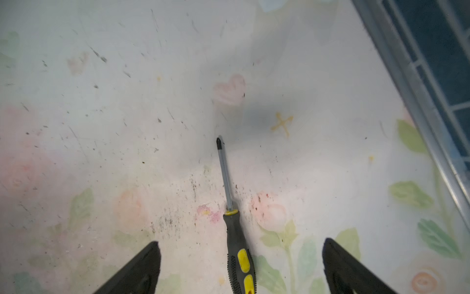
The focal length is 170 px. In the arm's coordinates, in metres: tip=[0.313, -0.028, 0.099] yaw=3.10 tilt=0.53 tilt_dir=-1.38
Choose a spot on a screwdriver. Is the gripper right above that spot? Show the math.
Screwdriver: at (240, 265)
Where the gripper would land: (247, 207)
Offset right in the image ≈ -0.006 m
Offset up in the image ≈ -0.046 m
Image right, in the arm's axes = (cos(yaw), sin(yaw)) = (cos(3.10), sin(3.10)) = (-0.999, 0.042)
Image up, in the arm's axes = (-sin(yaw), cos(yaw)) = (-0.042, -0.999)
Move = offset right × image right + offset up × image up = -0.006 × (-0.999, 0.042) + (-0.046) × (-0.042, -0.999) = (0.008, 0.046) m
New position = tip + move = (0.313, -0.028) + (0.008, 0.046) = (0.321, 0.018) m
Length of the move = √(0.008² + 0.046²) = 0.047 m
Lined up (within 0.02 m)? 0.047 ≥ 0.02, so no
